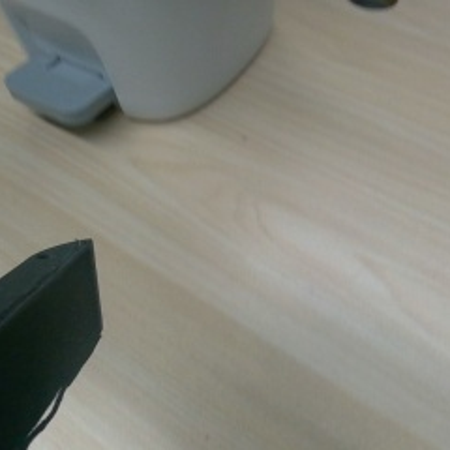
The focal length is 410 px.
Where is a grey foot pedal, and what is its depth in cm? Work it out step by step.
Position in the image: (64, 89)
Edge pixels: (12, 72), (105, 107)
Apparent size = √((105 - 12)² + (107 - 72)²) = 99 px
True size ≈ 6.7 cm
Depth = focal length · true size / apparent size = 410 · 6.7 / 99 = 27.7 cm
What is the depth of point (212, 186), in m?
0.261
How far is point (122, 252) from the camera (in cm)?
23.6
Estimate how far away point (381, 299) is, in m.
0.224
